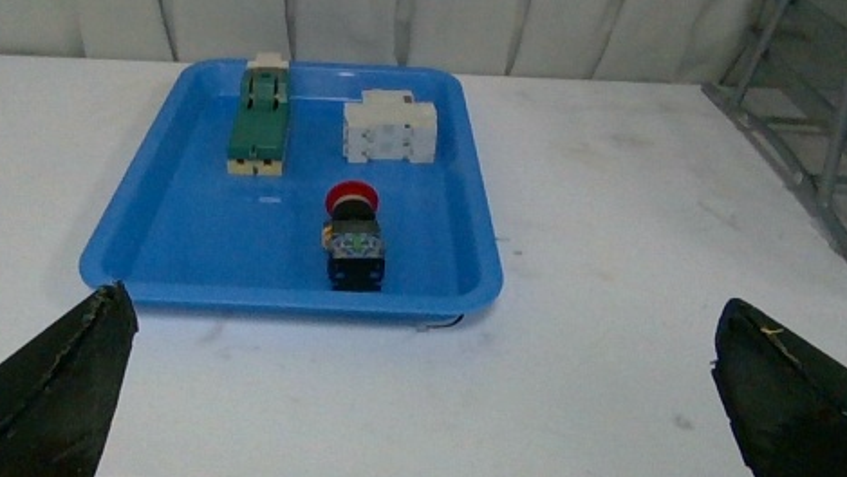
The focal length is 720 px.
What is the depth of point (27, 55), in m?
0.753
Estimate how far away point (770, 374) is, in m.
0.087
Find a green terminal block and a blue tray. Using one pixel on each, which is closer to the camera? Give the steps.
Green terminal block: at (262, 120), depth ≈ 59.9 cm
Blue tray: at (201, 237), depth ≈ 51.6 cm
Comparison: 51.6 < 59.9
Answer: blue tray
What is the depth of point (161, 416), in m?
0.386
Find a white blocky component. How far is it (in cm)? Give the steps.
Location: (390, 125)
Edge pixels: (344, 126), (436, 126)
Size in pixels = 436 - 344 = 92 px
True size ≈ 7.5 cm
Distance from the camera = focal length * true size / size in pixels = 720 * 7.5 / 92 = 58.7 cm
